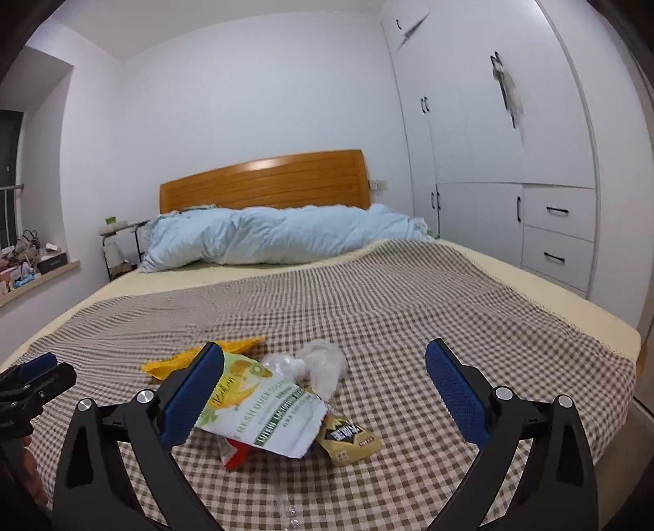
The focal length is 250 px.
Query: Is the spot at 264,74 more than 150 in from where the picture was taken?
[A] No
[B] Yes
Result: A
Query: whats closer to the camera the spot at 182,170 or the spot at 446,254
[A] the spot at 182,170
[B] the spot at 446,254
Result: B
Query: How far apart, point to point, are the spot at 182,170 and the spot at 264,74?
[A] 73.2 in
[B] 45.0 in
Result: B
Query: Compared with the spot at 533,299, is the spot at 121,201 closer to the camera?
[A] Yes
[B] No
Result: B
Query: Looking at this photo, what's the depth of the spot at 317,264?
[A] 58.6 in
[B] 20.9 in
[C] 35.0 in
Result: C
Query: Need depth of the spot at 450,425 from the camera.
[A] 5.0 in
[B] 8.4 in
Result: B
